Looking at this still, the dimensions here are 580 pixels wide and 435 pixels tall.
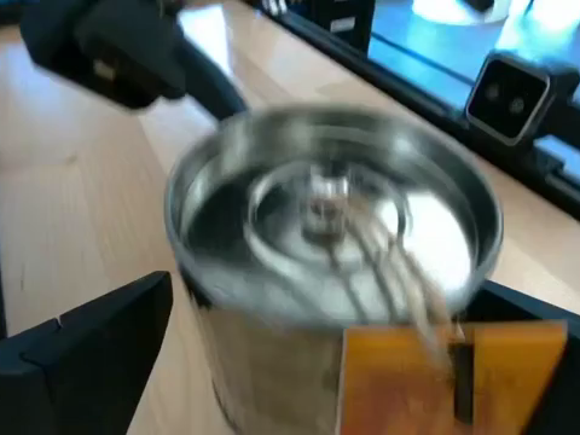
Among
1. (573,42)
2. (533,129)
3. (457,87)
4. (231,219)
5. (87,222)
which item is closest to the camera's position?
(231,219)

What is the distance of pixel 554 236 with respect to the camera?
21.4 centimetres

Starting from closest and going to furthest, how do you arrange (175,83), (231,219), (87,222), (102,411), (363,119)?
1. (102,411)
2. (231,219)
3. (363,119)
4. (175,83)
5. (87,222)

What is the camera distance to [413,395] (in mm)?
76

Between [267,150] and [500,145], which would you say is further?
[500,145]

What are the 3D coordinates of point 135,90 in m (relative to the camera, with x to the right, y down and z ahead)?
(-0.068, -0.056, 0.169)

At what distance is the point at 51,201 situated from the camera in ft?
0.733

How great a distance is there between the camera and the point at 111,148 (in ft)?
0.867

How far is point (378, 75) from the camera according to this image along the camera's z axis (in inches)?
13.47

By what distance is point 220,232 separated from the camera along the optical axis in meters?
0.098

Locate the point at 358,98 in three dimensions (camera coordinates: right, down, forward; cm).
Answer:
(5.5, -9.7, 32.2)

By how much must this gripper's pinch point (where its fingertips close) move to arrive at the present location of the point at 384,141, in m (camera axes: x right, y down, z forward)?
(0.023, -0.043, 0.010)

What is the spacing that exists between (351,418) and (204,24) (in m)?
0.468

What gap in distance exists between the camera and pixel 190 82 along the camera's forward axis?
147 millimetres

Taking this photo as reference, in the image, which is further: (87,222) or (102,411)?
(87,222)

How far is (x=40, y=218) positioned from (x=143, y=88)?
0.107 meters

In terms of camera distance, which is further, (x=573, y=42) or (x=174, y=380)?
(x=573, y=42)

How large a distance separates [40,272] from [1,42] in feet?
1.165

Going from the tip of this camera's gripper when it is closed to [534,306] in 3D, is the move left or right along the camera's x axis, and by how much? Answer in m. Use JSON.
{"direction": "right", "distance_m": 0.046}

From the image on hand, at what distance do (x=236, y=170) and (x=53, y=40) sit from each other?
0.310 ft

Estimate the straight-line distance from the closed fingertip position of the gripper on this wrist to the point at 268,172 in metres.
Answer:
0.036

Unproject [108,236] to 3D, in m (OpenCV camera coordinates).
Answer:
(-0.097, 0.010, 0.205)

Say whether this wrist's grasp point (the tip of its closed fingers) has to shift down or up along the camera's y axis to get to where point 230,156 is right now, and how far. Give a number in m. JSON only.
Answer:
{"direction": "up", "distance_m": 0.037}

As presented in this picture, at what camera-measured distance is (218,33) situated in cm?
42.9

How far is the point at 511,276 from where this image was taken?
0.193 m

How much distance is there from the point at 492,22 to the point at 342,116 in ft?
11.587

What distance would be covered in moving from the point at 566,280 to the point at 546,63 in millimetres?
129
